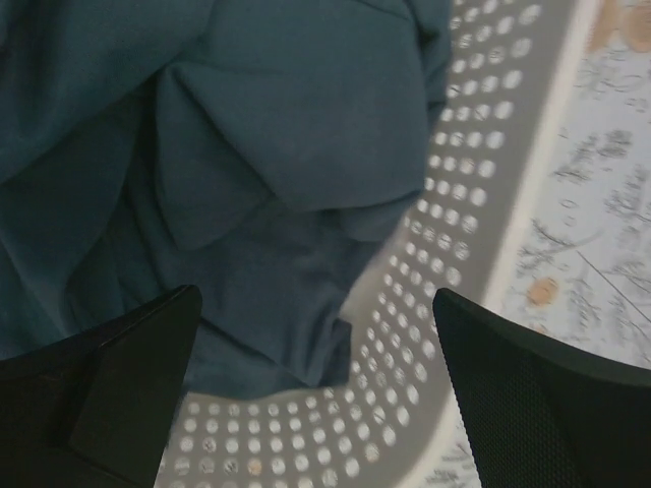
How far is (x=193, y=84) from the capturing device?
15.8 cm

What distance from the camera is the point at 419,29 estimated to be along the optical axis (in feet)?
0.59

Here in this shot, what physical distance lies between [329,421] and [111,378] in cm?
14.4

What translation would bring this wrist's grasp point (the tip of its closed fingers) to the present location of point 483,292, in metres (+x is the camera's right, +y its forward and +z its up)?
(0.066, 0.004, 0.001)

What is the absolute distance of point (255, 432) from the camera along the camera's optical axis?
206mm

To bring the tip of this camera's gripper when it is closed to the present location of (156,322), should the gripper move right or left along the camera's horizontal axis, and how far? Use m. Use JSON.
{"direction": "left", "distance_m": 0.044}

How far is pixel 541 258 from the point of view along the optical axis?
0.25m

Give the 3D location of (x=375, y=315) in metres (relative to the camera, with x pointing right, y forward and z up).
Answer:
(0.032, 0.219, -0.037)

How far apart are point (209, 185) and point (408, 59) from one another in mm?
104

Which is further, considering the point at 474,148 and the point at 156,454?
the point at 474,148

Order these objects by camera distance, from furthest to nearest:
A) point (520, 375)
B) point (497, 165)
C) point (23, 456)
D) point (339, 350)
point (339, 350) > point (497, 165) > point (520, 375) > point (23, 456)

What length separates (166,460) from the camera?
0.608 feet

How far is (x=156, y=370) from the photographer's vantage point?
0.11 m

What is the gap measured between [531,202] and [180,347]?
134mm

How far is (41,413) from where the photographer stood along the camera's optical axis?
0.07 metres

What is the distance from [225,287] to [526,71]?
6.18 inches

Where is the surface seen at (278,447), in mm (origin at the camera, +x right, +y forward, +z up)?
(-20, 201, -101)

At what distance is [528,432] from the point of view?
82mm

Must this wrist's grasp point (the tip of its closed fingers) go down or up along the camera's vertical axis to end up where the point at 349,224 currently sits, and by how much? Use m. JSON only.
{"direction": "up", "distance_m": 0.029}

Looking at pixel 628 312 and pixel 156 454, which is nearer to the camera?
pixel 156 454

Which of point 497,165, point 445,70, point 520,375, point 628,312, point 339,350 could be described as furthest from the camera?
point 628,312

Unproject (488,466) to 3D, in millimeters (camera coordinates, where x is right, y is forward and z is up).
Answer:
(44, 102, -56)

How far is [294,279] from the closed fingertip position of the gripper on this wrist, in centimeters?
5.6

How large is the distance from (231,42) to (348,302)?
143mm

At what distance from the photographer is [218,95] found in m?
0.16

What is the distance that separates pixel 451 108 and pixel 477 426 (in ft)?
0.46
